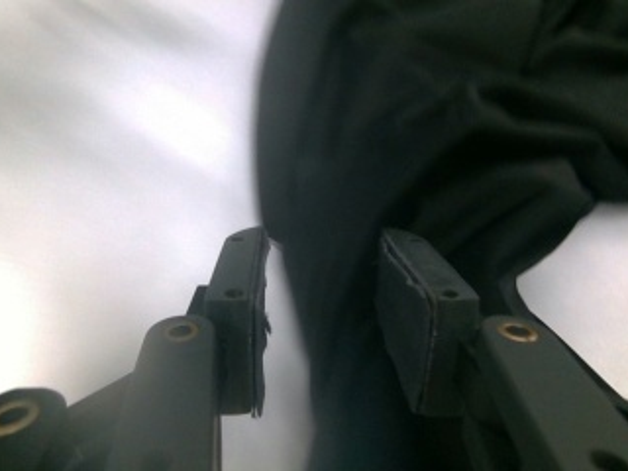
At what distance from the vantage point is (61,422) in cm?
5.7

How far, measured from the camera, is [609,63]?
0.667 feet

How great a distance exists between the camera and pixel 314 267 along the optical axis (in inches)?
4.78

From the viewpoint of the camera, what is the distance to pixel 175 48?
190 mm

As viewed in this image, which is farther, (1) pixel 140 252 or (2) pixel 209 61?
(2) pixel 209 61

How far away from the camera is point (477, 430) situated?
6.9cm

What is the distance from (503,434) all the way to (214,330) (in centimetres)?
4.7

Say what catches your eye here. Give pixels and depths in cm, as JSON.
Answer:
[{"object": "black cloth", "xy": [475, 126], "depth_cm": 15.5}]

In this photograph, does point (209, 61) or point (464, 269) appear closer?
point (464, 269)

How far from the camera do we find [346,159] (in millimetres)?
153

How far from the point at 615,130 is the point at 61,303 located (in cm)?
21.2

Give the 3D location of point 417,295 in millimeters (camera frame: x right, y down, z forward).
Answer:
(19, 11, 81)

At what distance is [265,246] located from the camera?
100mm

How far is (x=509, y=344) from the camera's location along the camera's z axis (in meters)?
0.070

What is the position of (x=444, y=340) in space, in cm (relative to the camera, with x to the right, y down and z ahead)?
(2.3, 1.8, 7.6)

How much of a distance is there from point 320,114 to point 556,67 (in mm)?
111

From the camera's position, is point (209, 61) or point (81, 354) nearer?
point (81, 354)
